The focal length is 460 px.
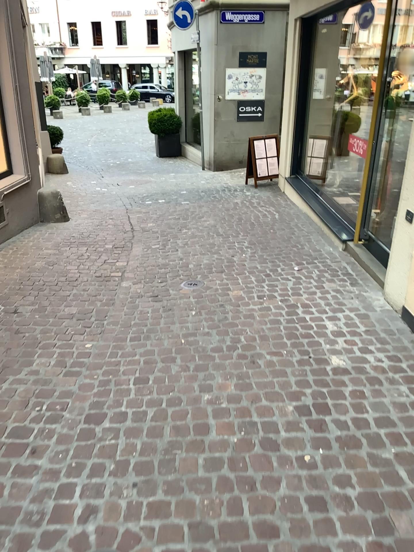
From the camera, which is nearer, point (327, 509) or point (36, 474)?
point (327, 509)

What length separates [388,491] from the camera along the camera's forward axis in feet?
5.94

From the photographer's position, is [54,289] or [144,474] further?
[54,289]

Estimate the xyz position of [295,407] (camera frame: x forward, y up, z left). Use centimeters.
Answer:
(232, -69, -45)

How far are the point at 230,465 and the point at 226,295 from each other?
6.12 feet

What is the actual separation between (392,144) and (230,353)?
244cm

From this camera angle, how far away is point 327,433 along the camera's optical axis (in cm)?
213

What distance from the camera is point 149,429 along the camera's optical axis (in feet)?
7.20

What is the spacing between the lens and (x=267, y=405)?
234cm

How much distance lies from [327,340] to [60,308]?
1981 mm

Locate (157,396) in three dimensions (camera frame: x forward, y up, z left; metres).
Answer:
(2.44, -0.67, 0.26)

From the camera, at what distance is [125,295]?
376 centimetres

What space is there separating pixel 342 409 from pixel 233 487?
0.75 metres

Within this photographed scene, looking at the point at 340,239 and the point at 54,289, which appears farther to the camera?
the point at 340,239

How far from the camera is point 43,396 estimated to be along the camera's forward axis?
2.44m

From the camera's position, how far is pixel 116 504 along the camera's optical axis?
1.77m

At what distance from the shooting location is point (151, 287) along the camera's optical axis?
393cm

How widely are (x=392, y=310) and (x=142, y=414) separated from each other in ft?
6.65

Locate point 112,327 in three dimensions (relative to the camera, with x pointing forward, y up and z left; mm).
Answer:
(3217, -405, 658)

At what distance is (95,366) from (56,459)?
76 cm

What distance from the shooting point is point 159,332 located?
3.15 m

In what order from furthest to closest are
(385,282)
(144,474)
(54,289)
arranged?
(54,289) > (385,282) > (144,474)

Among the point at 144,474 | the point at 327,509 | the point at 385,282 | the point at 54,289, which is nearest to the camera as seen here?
the point at 327,509
